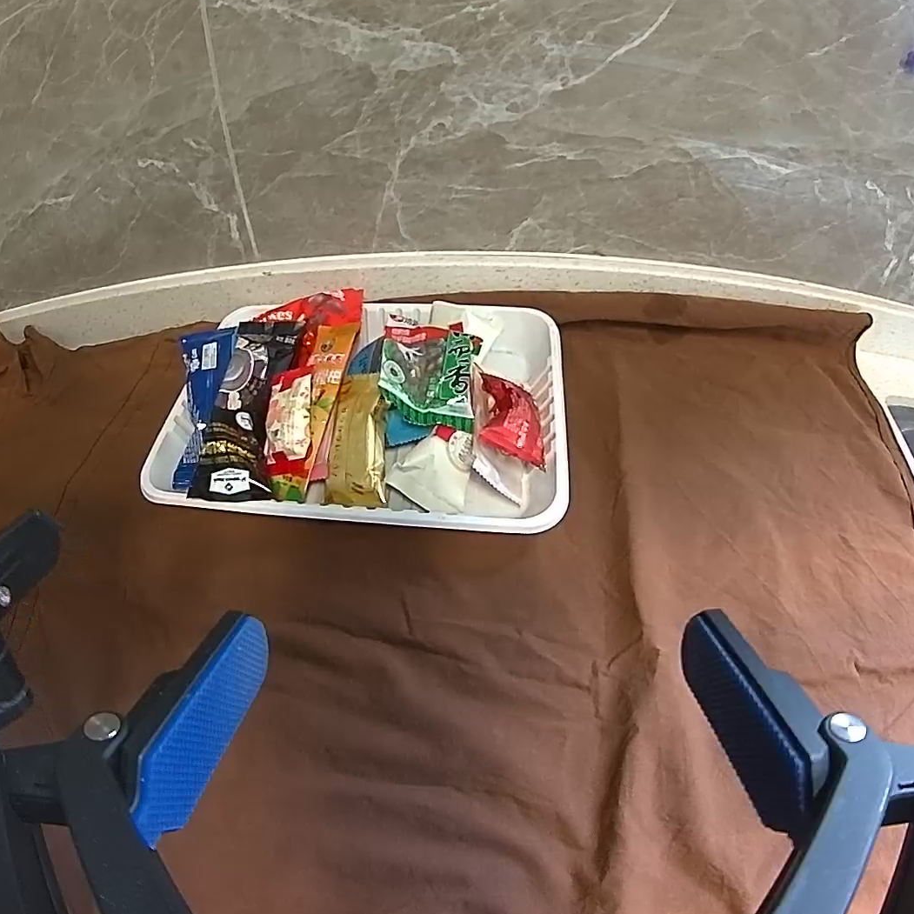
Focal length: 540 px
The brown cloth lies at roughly 23.4 cm from the camera.
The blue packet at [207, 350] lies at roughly 35.1 cm from the camera.
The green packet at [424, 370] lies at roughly 33.3 cm from the camera.
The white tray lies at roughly 40.4 cm from the camera.
